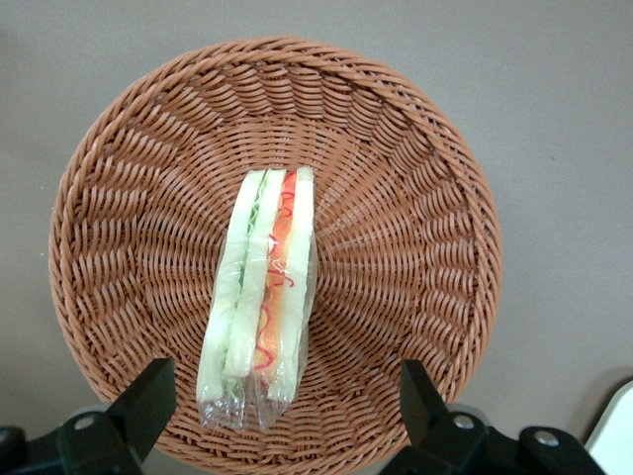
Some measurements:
Depth-wise, of point x=83, y=278 and point x=576, y=286, the nearer is point x=83, y=278.
Point x=427, y=275 is at a depth of 0.285 metres.
Relative to the camera, point x=255, y=31 sits at a depth of 0.279 metres.
Going straight from point x=255, y=31 to point x=53, y=92 covers 0.158 metres.
The z-distance from the camera to point x=263, y=159 is 0.273 metres.
Point x=83, y=278 and point x=576, y=286 sit about 0.364 metres from each other.
Point x=373, y=355 sits 0.294 metres from the camera.
